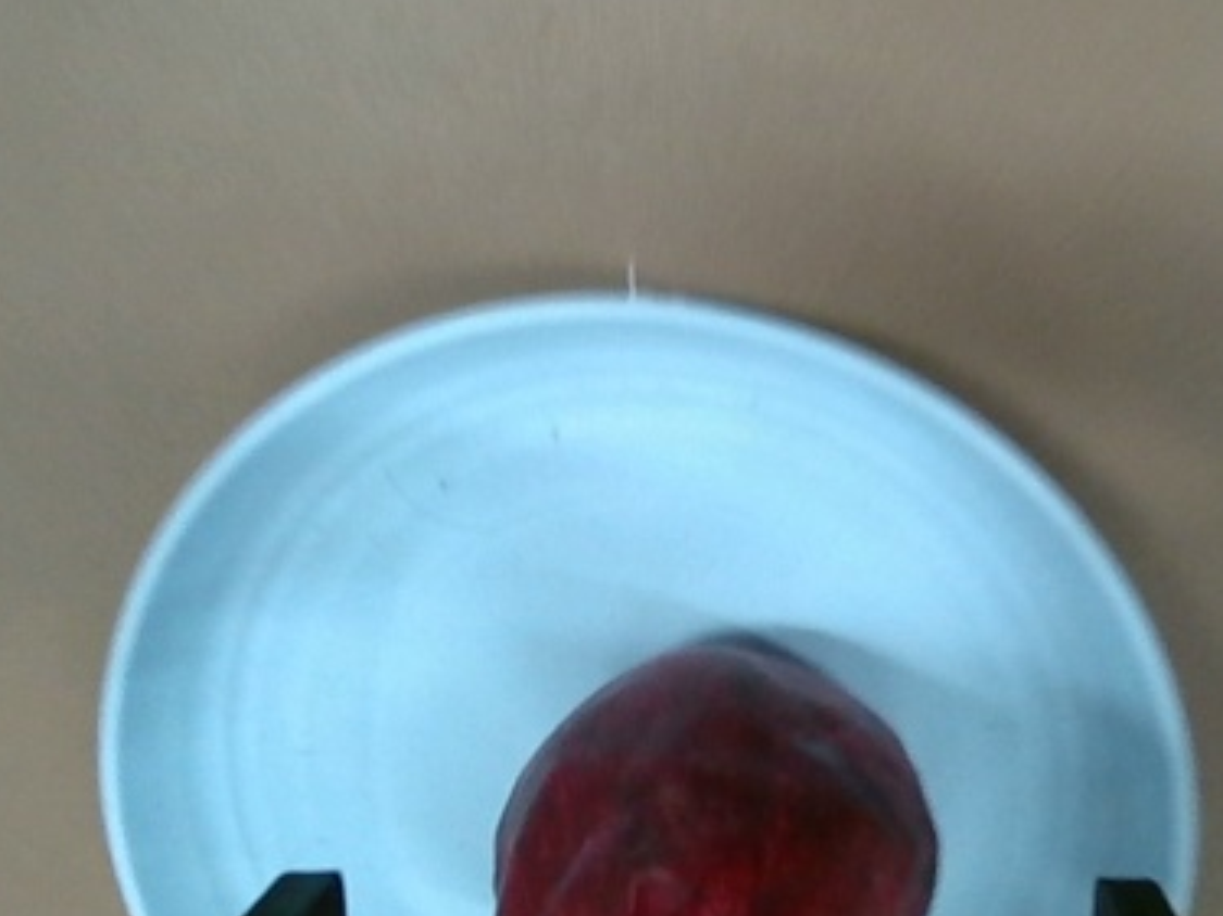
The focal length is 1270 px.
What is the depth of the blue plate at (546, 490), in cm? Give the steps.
True size ≈ 19.6 cm
Opposite edges: (102, 767), (1192, 767)
Size in pixels = 1192 − 102 = 1090 px
Depth = focal length × true size / size in pixels = 1270 × 19.6 / 1090 = 22.8 cm
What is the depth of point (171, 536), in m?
0.218
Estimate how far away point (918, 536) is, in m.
0.222
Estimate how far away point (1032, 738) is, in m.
0.232
